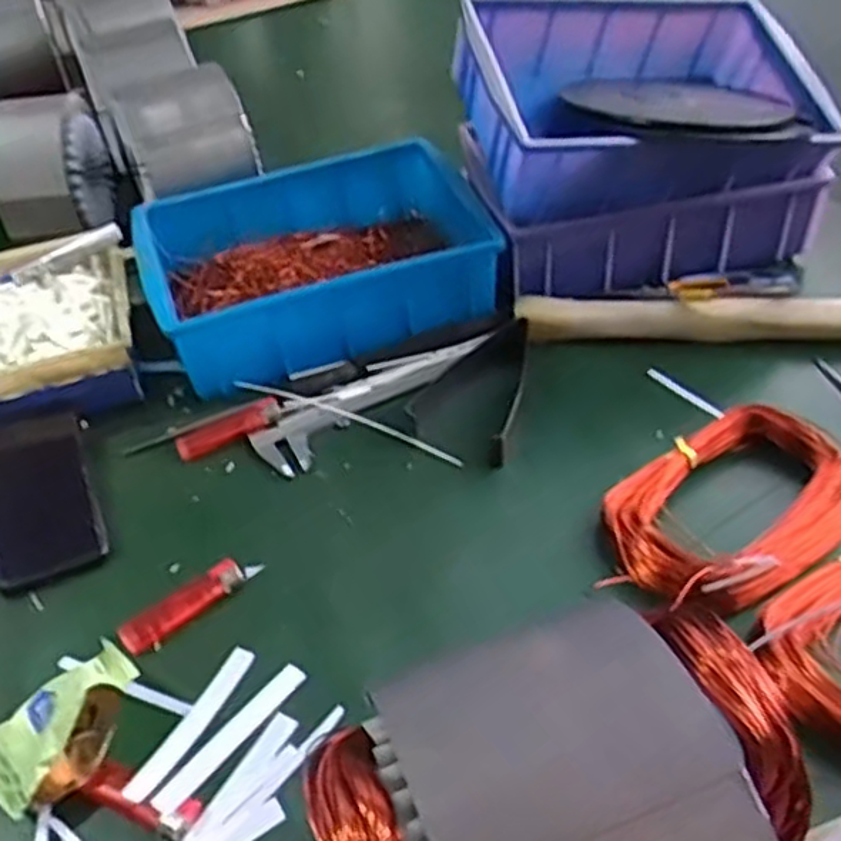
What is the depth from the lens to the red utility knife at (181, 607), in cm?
58.6
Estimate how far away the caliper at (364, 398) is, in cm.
72.7
